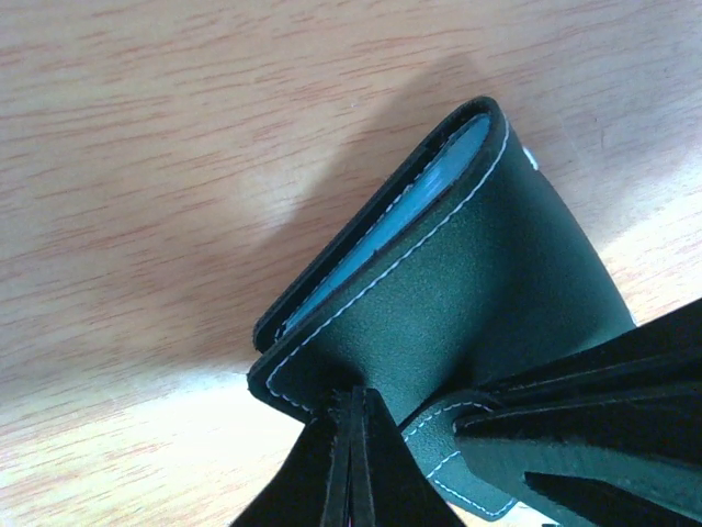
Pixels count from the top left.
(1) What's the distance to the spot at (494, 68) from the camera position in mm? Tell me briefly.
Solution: About 93 mm.
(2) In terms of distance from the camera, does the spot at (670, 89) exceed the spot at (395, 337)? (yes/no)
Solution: yes
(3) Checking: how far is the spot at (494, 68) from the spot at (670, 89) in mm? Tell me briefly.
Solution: Estimated: 59 mm.
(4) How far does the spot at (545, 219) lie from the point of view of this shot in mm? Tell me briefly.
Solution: 94 mm, roughly.
